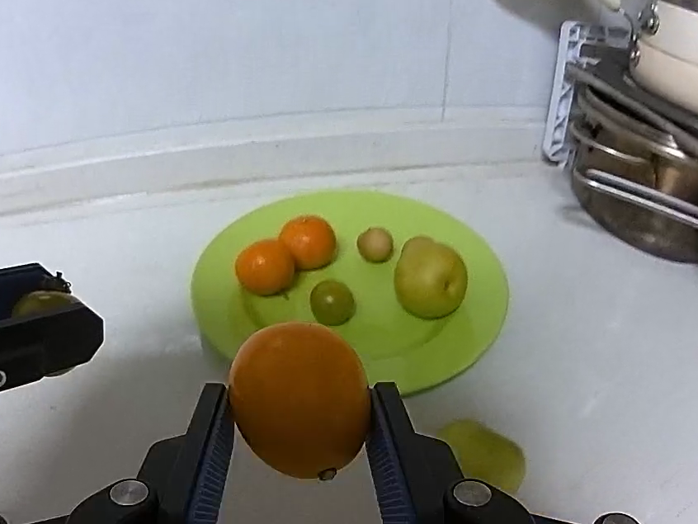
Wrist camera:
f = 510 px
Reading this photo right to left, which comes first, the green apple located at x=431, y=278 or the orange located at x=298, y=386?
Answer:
the green apple
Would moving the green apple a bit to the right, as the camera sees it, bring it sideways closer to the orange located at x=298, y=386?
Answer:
no
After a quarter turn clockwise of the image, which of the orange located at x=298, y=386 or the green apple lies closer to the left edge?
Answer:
the orange
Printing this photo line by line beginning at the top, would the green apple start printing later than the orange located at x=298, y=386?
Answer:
no
